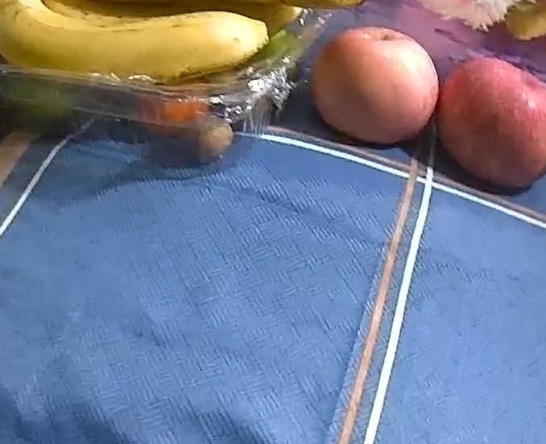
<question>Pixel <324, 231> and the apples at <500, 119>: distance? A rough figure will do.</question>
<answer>115 millimetres.</answer>
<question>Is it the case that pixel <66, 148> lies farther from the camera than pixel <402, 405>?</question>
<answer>Yes.</answer>
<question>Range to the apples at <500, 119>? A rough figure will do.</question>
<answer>243 millimetres.</answer>
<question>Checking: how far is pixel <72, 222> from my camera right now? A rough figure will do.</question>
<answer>233 millimetres.</answer>
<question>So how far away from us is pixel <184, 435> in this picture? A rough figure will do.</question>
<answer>169 millimetres.</answer>
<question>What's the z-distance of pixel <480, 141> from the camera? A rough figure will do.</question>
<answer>253 millimetres.</answer>
